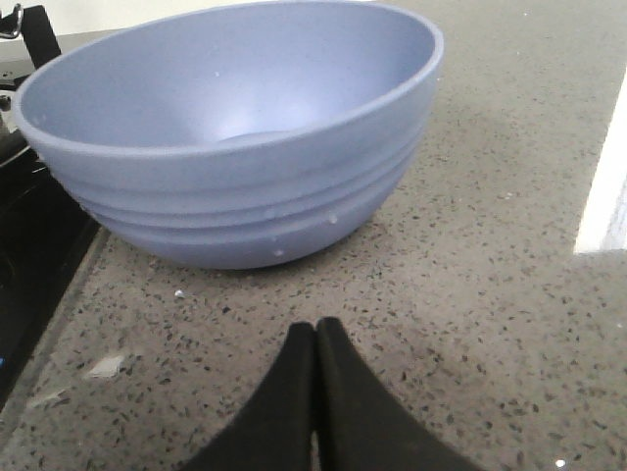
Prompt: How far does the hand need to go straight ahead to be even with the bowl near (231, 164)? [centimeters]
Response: 1.9cm

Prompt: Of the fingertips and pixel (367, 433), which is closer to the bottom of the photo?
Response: pixel (367, 433)

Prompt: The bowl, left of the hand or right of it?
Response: left

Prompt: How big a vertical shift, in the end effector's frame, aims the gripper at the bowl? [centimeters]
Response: 4.3cm up

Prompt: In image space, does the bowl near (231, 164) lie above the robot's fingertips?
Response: yes

